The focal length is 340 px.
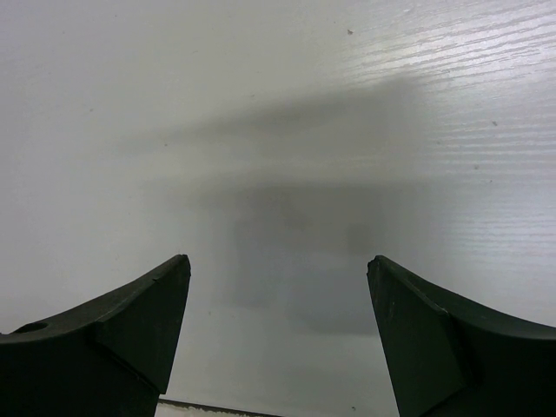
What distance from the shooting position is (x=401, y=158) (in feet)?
0.54

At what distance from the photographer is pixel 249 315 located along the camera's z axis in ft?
0.72

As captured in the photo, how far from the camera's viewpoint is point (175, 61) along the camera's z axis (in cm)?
18.3

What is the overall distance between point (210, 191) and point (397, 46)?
0.402 feet

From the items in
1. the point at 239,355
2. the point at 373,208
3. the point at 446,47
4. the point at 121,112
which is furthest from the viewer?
the point at 239,355

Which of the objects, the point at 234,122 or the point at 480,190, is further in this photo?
the point at 234,122

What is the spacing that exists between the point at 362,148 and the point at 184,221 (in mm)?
116

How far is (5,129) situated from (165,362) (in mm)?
221

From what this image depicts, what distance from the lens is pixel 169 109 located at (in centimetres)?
19.3

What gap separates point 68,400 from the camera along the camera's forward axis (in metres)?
0.07

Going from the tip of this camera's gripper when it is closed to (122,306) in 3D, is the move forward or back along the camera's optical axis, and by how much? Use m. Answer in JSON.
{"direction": "back", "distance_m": 0.060}

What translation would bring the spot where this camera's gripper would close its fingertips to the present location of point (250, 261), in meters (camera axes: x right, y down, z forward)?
(-0.018, 0.008, 0.058)

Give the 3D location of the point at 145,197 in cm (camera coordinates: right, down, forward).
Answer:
(-8.8, -1.0, 21.6)

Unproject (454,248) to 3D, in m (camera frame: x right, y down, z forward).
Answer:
(0.085, 0.018, 0.169)

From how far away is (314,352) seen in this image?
0.701ft

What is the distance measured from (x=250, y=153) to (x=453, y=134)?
0.10 meters

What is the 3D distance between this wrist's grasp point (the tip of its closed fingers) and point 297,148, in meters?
0.06

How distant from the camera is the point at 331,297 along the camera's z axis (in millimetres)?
198

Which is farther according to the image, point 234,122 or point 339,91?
point 234,122

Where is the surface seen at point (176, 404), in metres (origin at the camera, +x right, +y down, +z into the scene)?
(-0.085, 0.151, 0.267)

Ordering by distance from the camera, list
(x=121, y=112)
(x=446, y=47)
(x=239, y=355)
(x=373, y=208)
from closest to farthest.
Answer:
1. (x=446, y=47)
2. (x=373, y=208)
3. (x=121, y=112)
4. (x=239, y=355)

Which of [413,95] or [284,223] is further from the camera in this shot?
[284,223]

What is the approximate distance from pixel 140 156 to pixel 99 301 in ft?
0.44

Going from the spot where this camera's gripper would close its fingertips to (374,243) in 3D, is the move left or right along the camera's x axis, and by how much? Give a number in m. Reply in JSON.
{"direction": "right", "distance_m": 0.051}

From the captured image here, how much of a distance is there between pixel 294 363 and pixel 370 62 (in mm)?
182

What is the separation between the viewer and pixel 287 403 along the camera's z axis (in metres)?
0.23

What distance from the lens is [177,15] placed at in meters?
0.17
